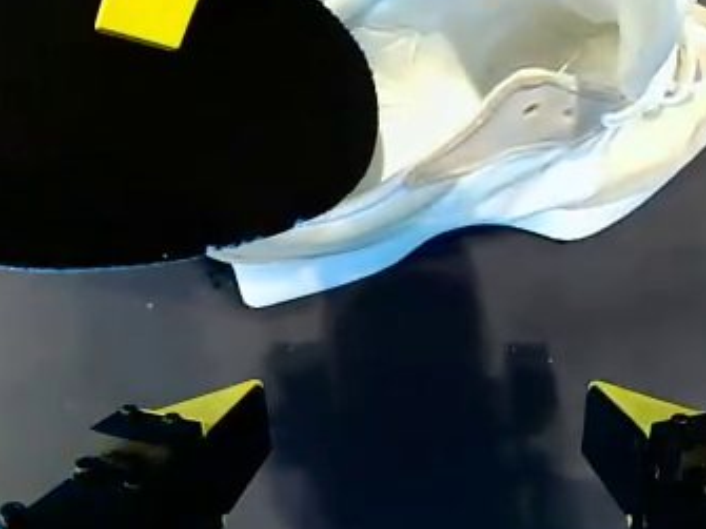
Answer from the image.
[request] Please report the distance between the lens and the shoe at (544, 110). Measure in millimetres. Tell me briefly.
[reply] Looks like 101 mm.
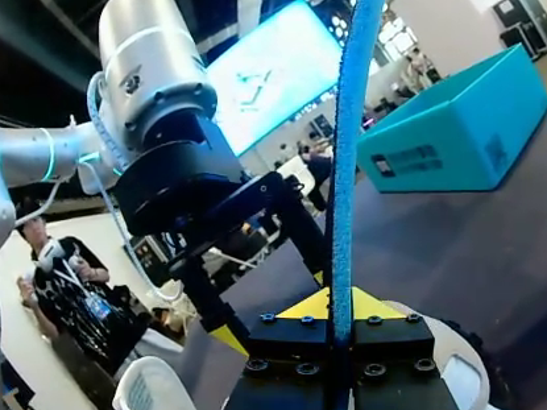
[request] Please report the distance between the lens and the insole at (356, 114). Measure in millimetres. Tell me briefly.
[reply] Looks like 67 mm.
